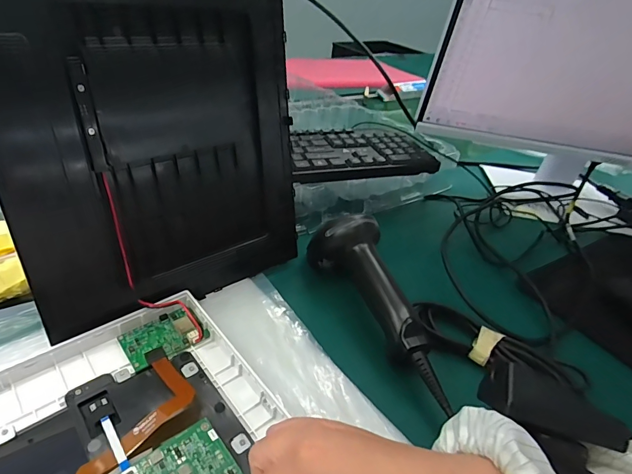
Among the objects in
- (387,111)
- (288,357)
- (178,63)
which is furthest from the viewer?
(387,111)

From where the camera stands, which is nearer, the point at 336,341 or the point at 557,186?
the point at 336,341

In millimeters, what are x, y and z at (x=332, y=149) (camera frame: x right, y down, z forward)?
(20, -113, 511)

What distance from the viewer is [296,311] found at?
1.223ft

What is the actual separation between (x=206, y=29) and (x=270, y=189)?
0.482ft

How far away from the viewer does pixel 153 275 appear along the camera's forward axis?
31.8 cm

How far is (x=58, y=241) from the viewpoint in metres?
0.257

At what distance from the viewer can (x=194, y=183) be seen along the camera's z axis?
329mm

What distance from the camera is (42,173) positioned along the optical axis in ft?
0.795

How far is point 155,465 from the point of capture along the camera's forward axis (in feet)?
0.760

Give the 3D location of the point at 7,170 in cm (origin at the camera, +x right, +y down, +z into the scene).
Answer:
(-19.4, -4.2, 23.0)

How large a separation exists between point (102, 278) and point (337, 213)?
11.96 inches

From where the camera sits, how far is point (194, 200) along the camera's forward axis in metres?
0.333

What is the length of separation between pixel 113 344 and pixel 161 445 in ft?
0.325

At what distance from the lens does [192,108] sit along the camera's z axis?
306 mm

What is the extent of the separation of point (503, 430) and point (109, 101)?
31.3 cm

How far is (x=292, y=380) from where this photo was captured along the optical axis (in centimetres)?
31.1

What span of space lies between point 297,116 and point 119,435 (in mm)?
585

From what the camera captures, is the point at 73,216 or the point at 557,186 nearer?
the point at 73,216

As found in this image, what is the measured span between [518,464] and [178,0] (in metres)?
0.357

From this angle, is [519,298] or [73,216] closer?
[73,216]

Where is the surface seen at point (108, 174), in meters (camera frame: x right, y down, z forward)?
(-0.153, -0.046, 0.275)

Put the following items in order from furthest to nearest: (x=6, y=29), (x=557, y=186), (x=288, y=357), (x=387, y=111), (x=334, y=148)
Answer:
(x=387, y=111) → (x=557, y=186) → (x=334, y=148) → (x=288, y=357) → (x=6, y=29)
